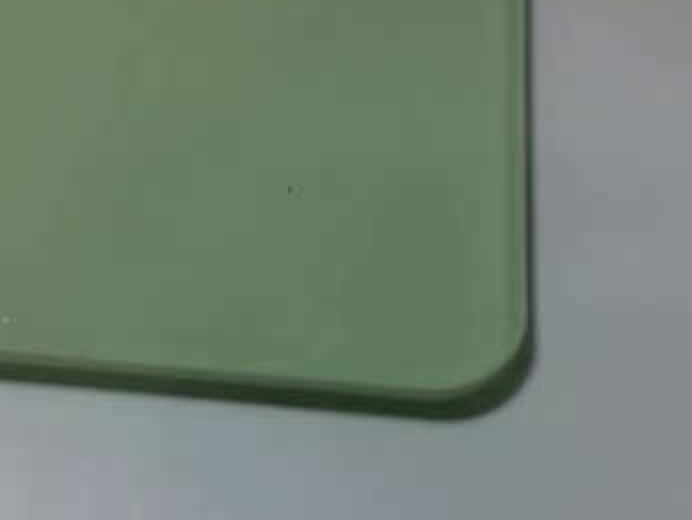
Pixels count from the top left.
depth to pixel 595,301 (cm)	41
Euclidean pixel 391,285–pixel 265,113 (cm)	9
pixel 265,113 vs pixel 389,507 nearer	pixel 389,507
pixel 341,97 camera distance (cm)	46
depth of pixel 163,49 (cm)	47
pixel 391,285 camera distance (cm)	41
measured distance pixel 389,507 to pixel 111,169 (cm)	16
